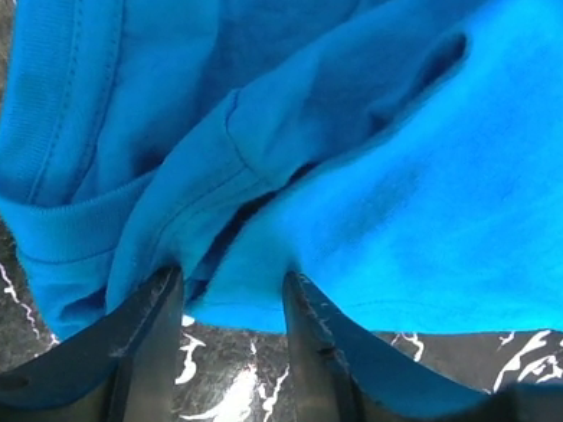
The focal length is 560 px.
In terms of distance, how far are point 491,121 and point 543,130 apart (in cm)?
1.3

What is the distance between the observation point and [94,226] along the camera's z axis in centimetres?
12.7

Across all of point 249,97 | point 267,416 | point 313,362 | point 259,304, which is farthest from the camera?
point 267,416

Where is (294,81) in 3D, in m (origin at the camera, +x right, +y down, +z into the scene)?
(0.003, -0.029, 0.126)

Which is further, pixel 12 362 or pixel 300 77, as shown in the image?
pixel 12 362

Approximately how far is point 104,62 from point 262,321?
0.265 feet

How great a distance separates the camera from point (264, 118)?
124 millimetres

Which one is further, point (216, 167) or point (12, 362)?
point (12, 362)

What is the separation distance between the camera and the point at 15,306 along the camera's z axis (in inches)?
5.82

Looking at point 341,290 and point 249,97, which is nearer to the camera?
point 249,97

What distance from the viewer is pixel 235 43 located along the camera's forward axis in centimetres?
13.3

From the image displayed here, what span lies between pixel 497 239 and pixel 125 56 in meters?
0.102

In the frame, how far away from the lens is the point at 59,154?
0.124 metres

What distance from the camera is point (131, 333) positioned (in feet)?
0.319

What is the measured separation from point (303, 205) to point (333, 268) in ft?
0.074

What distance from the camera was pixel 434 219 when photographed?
0.143 meters

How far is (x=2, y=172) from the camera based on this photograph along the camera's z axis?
12.2 centimetres

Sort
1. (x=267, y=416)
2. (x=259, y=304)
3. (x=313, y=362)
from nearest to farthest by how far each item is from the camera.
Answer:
(x=313, y=362)
(x=259, y=304)
(x=267, y=416)

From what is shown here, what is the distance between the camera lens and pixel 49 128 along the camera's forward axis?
12.2cm

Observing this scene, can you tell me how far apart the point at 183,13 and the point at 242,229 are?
5.1 centimetres

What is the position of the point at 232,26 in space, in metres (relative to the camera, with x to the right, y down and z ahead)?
(-0.012, -0.043, 0.131)

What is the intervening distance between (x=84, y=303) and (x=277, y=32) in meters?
0.083

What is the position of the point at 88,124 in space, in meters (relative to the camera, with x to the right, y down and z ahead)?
(-0.044, -0.020, 0.124)
